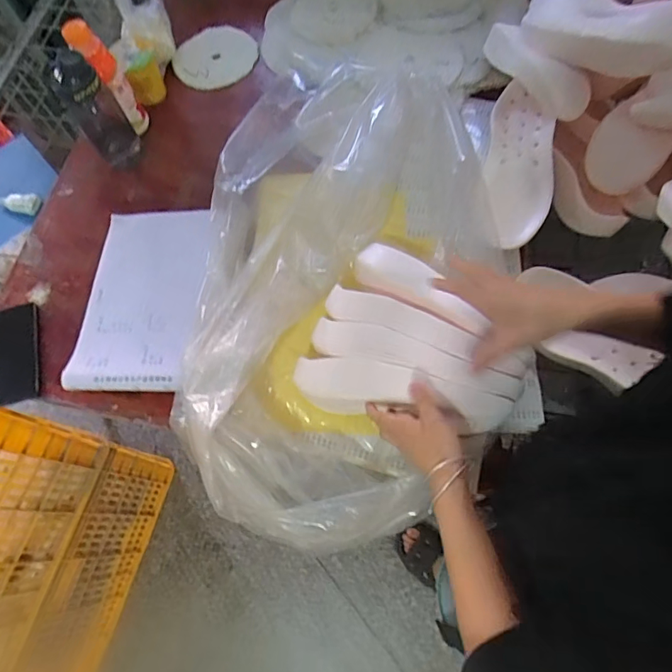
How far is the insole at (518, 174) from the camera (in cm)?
75.0
